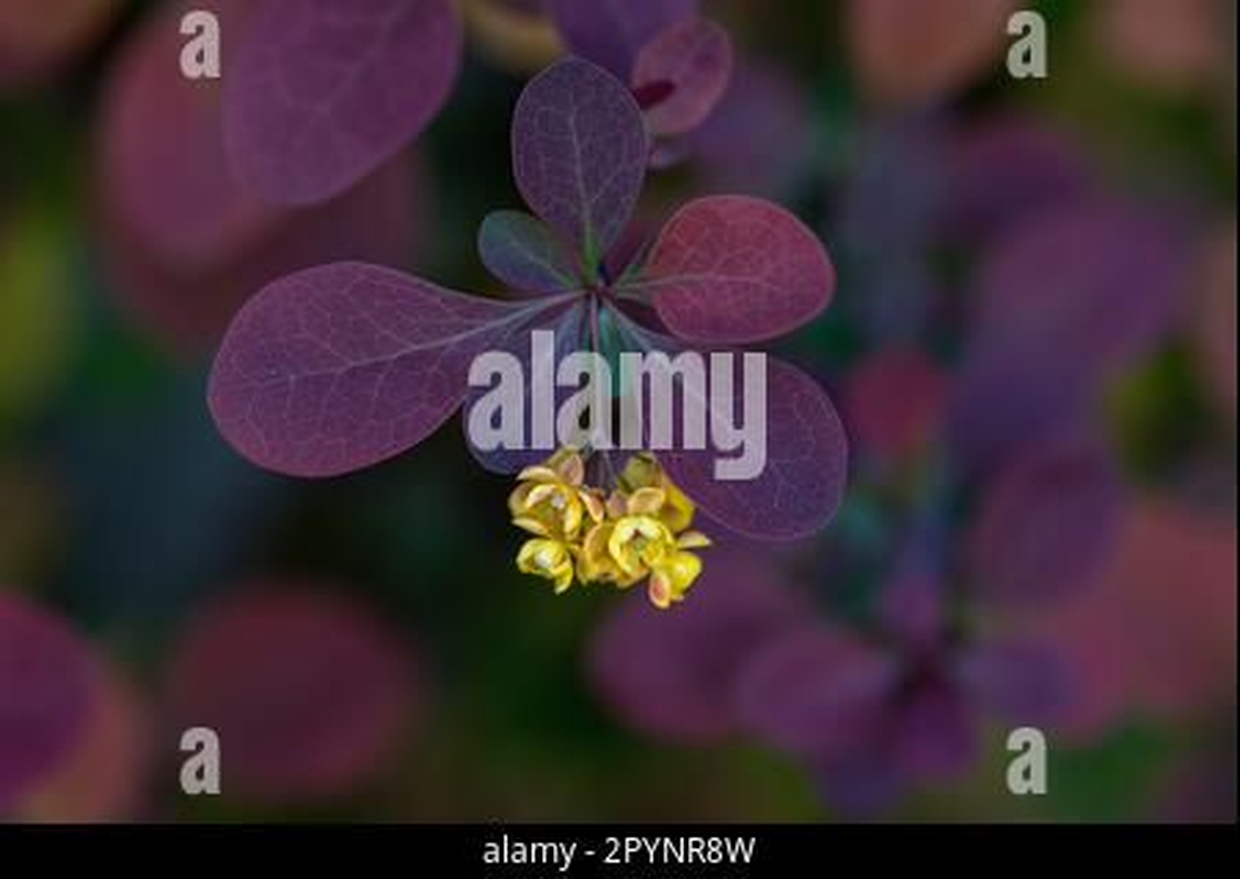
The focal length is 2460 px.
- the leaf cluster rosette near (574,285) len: 5.4 centimetres.
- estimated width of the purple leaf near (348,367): 1.8 centimetres.
